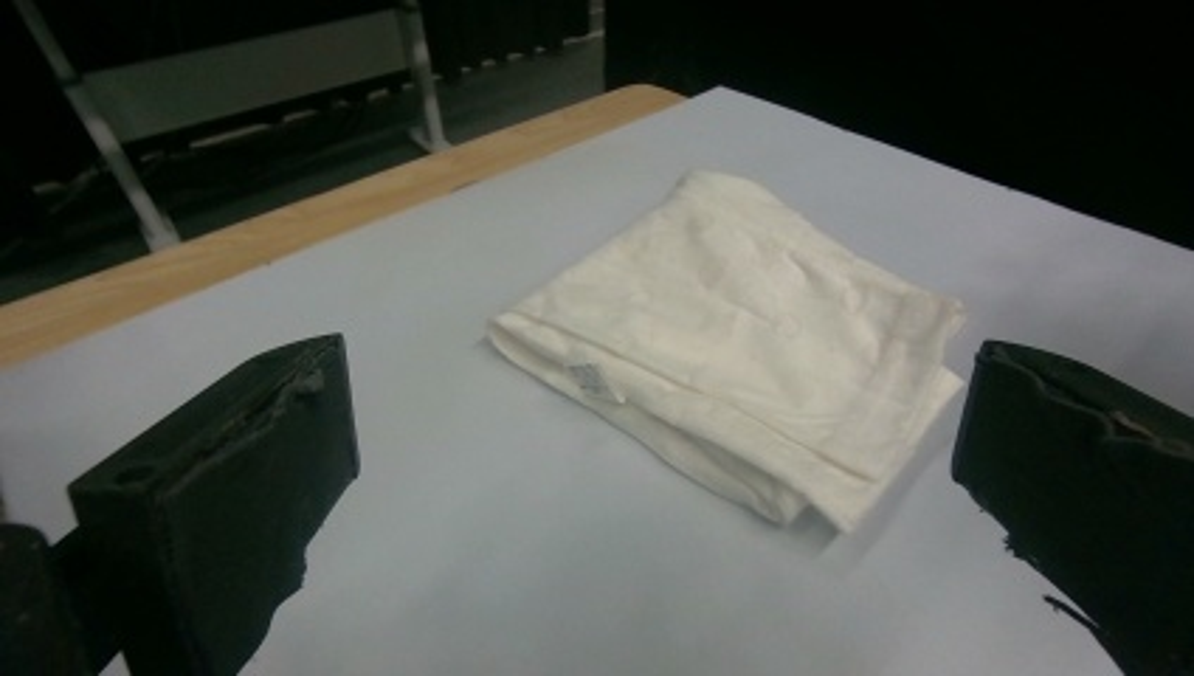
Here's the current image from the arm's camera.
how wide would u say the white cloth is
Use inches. Edge to edge, the white cloth spans 6.8 inches.
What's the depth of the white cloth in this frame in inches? In camera coordinates, the white cloth has a depth of 10.5 inches.
